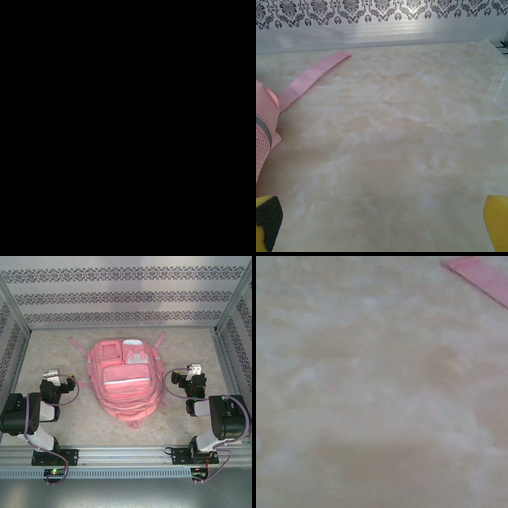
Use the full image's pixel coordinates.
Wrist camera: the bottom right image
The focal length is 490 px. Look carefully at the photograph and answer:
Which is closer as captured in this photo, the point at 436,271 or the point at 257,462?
the point at 257,462

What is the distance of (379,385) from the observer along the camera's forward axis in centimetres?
25.8

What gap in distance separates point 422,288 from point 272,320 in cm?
10.2

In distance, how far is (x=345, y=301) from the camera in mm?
328

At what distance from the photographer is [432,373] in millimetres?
267

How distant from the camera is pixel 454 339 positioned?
0.294 metres

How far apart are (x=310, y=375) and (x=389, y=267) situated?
0.137 meters

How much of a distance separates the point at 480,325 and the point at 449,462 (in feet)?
0.398

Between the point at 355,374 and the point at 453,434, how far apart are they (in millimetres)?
66

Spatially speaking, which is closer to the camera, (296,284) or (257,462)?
(257,462)

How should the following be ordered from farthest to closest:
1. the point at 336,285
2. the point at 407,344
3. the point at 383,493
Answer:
the point at 336,285 → the point at 407,344 → the point at 383,493

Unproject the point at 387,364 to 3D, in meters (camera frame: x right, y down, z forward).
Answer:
(0.003, -0.009, 0.274)

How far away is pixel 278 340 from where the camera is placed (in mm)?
291

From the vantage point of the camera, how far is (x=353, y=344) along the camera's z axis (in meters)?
0.289

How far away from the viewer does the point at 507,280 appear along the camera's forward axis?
0.354m

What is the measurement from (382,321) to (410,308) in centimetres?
2.6

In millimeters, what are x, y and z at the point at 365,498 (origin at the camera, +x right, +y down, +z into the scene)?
(-7, 47, 199)

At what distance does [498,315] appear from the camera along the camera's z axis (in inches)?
12.52

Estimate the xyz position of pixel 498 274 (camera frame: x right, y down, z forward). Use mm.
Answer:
(86, -80, 363)

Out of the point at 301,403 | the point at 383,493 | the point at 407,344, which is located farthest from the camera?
the point at 407,344

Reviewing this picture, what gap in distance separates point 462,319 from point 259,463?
0.159 metres

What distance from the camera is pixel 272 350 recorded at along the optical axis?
0.932 feet
